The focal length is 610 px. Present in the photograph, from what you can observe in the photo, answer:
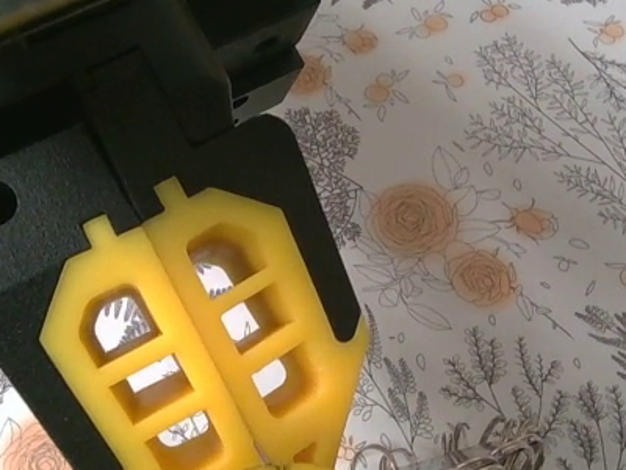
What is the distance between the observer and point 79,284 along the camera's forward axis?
8.4 centimetres

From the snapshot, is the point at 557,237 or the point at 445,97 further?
the point at 445,97

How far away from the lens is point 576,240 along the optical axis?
11.30 inches

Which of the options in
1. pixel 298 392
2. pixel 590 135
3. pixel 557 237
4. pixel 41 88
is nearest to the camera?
pixel 41 88

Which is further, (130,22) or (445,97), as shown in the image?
(445,97)

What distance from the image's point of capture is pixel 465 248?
0.940ft

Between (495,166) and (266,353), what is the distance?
236 mm

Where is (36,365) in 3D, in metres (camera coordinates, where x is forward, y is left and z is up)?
(0.085, 0.040, -0.019)

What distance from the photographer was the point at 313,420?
10.4 cm

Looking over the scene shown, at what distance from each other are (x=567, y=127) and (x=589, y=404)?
0.141 m

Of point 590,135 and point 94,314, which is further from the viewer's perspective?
point 590,135

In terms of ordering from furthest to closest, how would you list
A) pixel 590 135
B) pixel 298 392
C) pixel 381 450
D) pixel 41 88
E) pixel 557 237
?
pixel 590 135, pixel 557 237, pixel 381 450, pixel 298 392, pixel 41 88

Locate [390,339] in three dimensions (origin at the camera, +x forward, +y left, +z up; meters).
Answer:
(0.266, -0.033, -0.045)

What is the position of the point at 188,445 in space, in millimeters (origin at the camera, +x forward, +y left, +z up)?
(104, 22, -37)

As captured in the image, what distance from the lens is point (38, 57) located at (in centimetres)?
7.9

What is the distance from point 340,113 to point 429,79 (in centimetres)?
5.3

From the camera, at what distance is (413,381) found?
257mm

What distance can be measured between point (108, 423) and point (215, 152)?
4.4cm

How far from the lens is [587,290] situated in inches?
10.82

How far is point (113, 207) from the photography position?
0.279ft

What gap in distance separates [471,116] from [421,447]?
0.556 feet

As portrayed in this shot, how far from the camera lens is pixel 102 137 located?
0.083 meters

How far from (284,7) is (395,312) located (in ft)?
0.580
